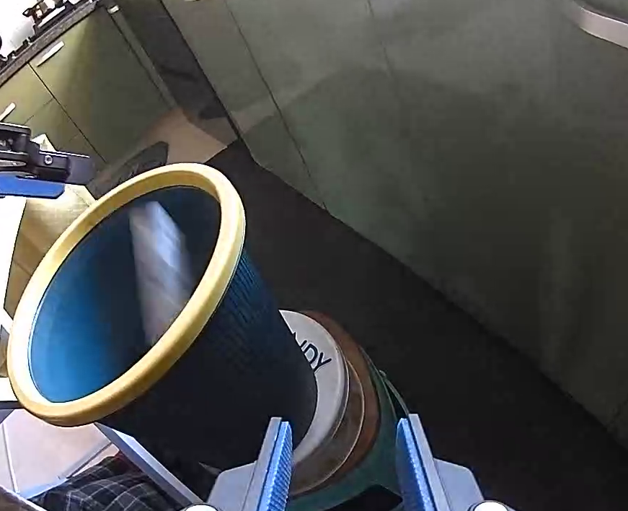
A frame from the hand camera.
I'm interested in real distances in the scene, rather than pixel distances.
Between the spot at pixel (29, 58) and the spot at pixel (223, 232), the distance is 191.8 cm.
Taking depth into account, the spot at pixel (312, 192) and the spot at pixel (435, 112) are 65.7 cm apart.
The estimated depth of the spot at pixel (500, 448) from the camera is 64.1 cm.
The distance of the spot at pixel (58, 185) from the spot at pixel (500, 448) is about 71.3 cm.
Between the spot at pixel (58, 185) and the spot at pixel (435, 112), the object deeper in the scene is the spot at pixel (435, 112).
